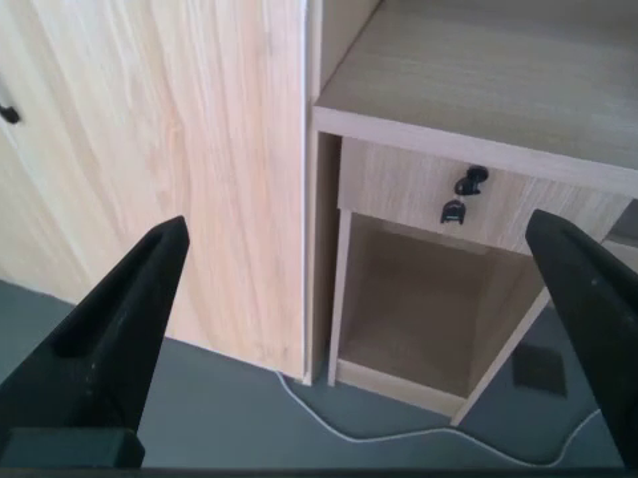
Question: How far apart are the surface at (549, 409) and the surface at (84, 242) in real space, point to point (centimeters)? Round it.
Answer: Somewhere around 99 cm.

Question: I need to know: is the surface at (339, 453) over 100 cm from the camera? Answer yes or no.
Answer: no

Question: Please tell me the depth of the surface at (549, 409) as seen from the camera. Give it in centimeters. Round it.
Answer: Roughly 92 cm.

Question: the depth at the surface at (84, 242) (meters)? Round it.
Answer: Close to 0.74 m.

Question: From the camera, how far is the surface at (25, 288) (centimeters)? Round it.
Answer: About 108 cm.

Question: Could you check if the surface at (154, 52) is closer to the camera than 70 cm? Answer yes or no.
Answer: yes

